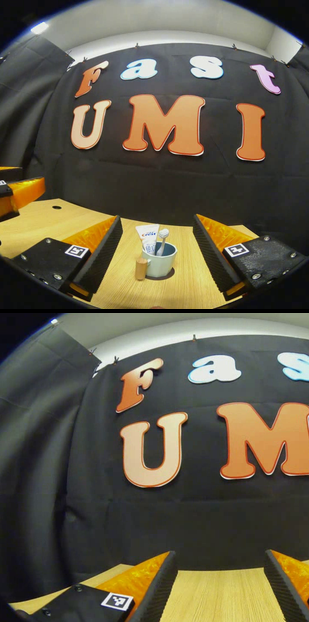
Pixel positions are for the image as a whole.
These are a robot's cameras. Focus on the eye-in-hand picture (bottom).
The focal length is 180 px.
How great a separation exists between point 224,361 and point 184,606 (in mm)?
950

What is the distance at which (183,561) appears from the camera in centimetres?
50.9

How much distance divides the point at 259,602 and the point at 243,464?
1.490 feet

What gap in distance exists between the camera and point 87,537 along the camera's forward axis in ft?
2.183

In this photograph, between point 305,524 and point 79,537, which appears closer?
point 305,524

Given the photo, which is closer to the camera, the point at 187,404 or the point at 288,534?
the point at 288,534

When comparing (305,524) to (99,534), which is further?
(99,534)

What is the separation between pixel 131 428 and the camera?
67.2 cm

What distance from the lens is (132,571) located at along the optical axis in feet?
0.344

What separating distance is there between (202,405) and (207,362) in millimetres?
265

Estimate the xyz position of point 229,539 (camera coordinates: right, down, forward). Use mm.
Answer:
(211, 246, 451)

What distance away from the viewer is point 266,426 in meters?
0.452

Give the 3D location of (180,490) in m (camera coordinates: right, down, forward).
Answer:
(0.081, 0.079, 0.545)

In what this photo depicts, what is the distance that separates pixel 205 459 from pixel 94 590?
507 millimetres

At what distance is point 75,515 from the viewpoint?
2.339ft

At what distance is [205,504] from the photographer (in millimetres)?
503

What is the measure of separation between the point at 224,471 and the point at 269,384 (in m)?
0.409

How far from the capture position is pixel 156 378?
27.02 inches

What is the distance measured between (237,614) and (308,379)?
2.942 ft

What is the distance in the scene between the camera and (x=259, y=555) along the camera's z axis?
405mm

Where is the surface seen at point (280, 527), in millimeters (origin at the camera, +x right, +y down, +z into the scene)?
(354, 200, 389)
